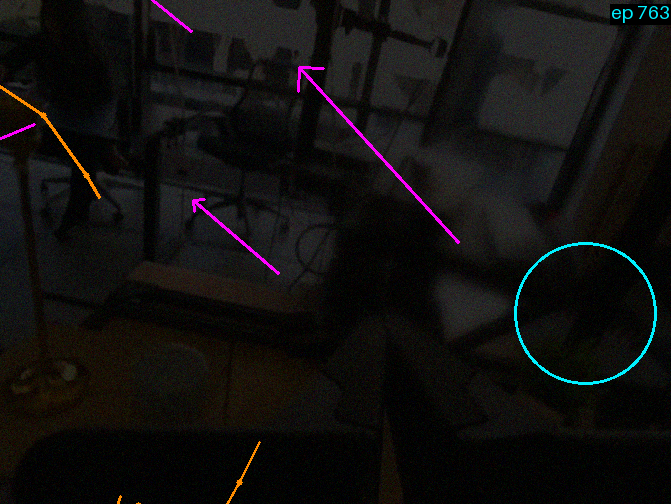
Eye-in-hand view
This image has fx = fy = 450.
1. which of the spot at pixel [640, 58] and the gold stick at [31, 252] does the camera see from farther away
The spot at pixel [640, 58].
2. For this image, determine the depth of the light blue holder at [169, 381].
0.37 m.
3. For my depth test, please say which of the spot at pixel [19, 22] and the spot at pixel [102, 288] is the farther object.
The spot at pixel [19, 22].
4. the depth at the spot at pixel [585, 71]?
3.15 m.
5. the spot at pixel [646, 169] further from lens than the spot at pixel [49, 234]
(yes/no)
Yes.
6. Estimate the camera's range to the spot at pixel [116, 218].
2.90 m.
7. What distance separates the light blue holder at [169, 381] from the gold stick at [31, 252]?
0.14 m.
